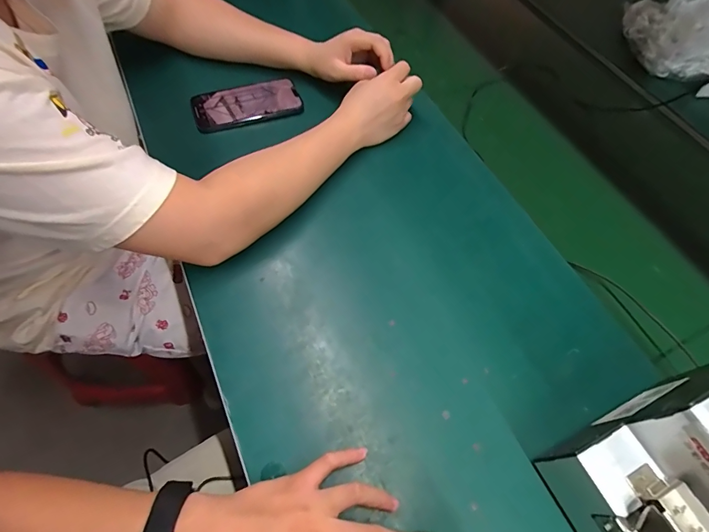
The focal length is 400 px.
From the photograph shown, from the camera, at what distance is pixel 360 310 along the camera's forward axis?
0.45 m

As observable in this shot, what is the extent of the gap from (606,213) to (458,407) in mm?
398

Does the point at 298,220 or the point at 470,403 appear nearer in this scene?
the point at 470,403

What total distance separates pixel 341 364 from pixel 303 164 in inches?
9.93

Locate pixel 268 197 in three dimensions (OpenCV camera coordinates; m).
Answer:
(-0.099, -0.079, 0.459)

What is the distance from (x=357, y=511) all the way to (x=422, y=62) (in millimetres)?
728

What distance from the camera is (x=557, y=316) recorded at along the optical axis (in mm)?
455

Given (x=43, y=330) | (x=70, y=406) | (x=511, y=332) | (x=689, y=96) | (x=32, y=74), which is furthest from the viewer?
(x=70, y=406)

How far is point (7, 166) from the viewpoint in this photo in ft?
1.04

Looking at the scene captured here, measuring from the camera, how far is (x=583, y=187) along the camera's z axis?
0.62m

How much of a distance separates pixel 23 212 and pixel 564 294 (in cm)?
55.6

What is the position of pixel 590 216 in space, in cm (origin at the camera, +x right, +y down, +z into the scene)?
(35.0, -7.4, 58.9)

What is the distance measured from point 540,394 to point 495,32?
1.23m

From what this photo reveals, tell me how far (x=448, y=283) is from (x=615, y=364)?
7.88 inches

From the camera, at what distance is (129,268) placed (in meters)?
0.65

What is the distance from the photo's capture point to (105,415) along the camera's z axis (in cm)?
107.8

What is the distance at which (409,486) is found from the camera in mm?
370

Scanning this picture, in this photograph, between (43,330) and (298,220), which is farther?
(43,330)

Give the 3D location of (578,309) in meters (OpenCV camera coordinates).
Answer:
(0.260, 0.051, 0.460)

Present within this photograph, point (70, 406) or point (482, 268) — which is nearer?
point (482, 268)

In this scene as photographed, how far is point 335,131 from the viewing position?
0.53 meters

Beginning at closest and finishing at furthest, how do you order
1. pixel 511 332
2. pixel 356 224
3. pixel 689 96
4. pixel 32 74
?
pixel 32 74 < pixel 511 332 < pixel 356 224 < pixel 689 96

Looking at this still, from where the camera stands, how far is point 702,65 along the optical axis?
2.318 feet
